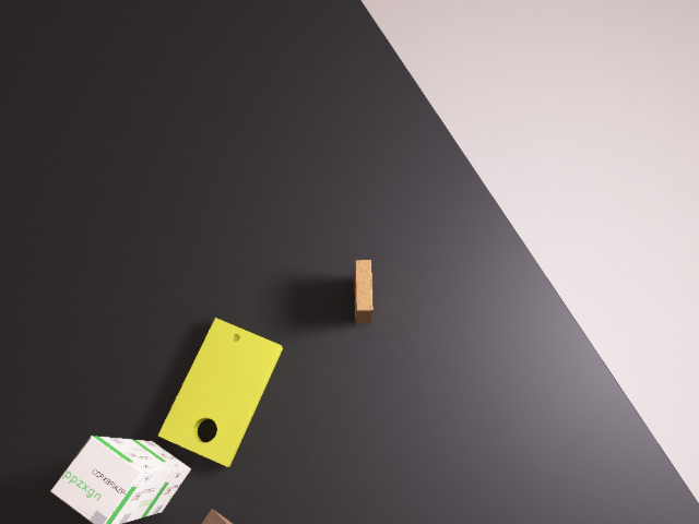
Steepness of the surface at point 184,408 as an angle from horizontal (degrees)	0
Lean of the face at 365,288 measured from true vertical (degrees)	89
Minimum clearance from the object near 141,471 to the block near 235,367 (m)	0.012
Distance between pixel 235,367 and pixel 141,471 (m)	0.218
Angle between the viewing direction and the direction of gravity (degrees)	17
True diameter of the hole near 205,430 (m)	0.030
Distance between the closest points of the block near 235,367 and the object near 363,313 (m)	0.100
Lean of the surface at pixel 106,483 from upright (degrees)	90
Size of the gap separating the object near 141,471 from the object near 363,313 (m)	0.272
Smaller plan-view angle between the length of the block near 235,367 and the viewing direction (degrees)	22
